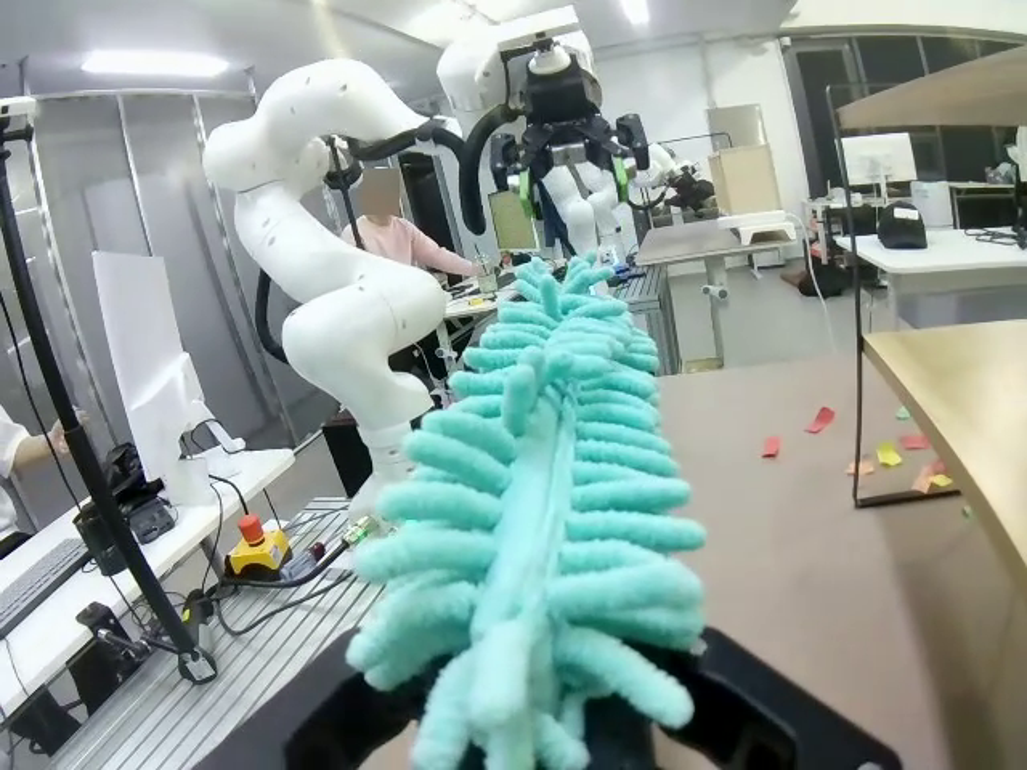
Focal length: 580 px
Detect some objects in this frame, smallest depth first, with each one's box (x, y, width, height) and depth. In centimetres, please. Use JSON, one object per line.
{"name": "yellow paper scrap", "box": [878, 441, 25, 26], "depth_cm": 51.5}
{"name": "white computer monitor", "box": [93, 252, 153, 253], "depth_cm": 87.3}
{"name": "white computer monitor", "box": [841, 133, 77, 55], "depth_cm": 373.6}

